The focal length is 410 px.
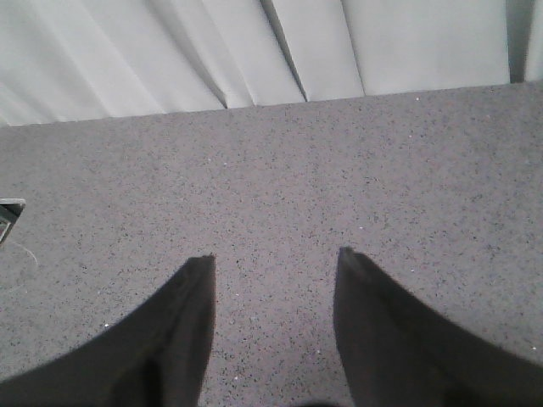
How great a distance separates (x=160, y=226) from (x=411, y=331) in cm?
55.1

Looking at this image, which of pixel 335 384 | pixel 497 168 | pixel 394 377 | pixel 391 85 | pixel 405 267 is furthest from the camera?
pixel 391 85

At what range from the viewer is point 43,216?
675 millimetres

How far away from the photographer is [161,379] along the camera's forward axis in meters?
0.076

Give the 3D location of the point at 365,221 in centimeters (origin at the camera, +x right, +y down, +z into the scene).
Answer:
(11.3, 4.5, 50.7)

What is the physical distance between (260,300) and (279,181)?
0.171m

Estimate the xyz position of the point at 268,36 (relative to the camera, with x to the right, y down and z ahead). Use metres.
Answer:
(-0.005, -0.200, 0.561)

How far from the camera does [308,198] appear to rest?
551mm

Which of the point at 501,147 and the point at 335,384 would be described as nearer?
the point at 335,384

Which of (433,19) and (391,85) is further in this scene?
(391,85)

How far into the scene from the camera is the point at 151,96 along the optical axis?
28.03 inches

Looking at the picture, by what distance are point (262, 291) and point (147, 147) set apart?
1.134ft

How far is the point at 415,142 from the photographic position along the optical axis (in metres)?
0.554

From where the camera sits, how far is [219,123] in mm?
687

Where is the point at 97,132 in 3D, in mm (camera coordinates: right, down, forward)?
(-318, -95, 765)

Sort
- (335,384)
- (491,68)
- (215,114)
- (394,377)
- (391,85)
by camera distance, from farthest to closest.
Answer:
(215,114) → (391,85) → (491,68) → (335,384) → (394,377)

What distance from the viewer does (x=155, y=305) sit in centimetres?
8.7

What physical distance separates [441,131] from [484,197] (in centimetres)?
11.1

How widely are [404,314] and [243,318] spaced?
422 mm

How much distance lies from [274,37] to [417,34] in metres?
0.184

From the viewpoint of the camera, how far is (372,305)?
0.302 ft

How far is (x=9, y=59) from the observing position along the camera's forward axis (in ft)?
2.296
